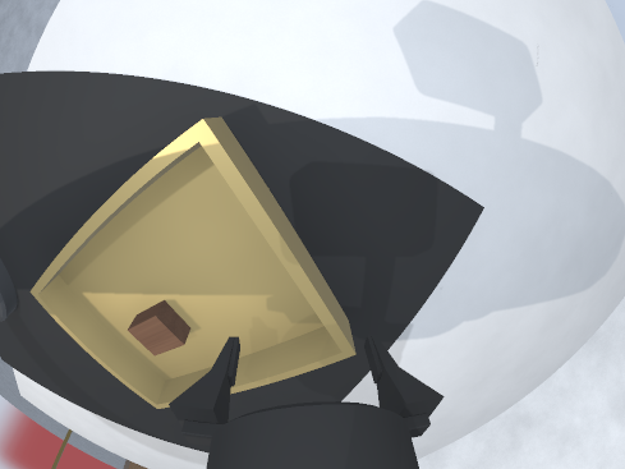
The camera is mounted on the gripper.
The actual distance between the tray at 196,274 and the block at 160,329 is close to 0.04 meters.
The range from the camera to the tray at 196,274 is 0.14 meters.
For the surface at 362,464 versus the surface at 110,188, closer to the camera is the surface at 362,464.
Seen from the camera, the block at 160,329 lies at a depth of 0.13 meters.
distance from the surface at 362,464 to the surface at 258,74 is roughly 0.14 meters
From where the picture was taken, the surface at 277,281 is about 0.14 meters away.
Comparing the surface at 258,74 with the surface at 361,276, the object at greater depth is the surface at 361,276.
